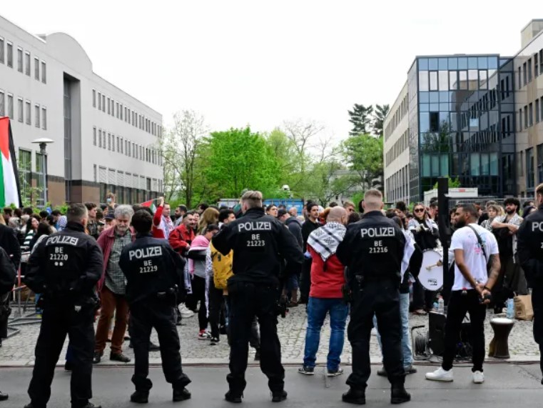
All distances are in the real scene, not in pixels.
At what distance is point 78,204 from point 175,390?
213 centimetres

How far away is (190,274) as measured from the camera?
1203 cm

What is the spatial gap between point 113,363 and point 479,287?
4.60 meters

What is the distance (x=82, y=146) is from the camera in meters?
70.2

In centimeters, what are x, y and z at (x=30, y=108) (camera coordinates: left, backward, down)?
(1771, -5702, -702)

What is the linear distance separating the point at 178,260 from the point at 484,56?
60.7 metres

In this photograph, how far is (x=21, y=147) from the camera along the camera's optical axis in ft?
180

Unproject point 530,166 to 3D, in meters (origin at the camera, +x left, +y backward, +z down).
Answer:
(-19.77, -59.65, -2.83)

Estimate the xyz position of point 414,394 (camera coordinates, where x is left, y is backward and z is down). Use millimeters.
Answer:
(-1449, -7904, 1935)

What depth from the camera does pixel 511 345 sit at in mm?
10670

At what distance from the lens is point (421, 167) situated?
67.7 meters

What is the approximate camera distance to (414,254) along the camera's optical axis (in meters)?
9.83

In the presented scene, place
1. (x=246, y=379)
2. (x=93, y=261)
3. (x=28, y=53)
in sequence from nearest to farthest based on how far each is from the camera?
(x=93, y=261) < (x=246, y=379) < (x=28, y=53)

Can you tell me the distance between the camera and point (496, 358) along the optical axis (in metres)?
9.70

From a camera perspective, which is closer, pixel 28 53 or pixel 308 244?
pixel 308 244

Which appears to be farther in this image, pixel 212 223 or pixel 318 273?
pixel 212 223

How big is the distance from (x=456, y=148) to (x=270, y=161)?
17.9 m

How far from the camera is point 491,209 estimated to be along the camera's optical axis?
14.1 meters

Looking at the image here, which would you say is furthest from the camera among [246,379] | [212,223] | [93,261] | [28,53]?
[28,53]

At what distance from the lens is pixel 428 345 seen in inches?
387

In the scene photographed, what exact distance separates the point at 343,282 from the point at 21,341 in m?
5.43

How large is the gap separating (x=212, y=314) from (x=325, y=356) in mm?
1777
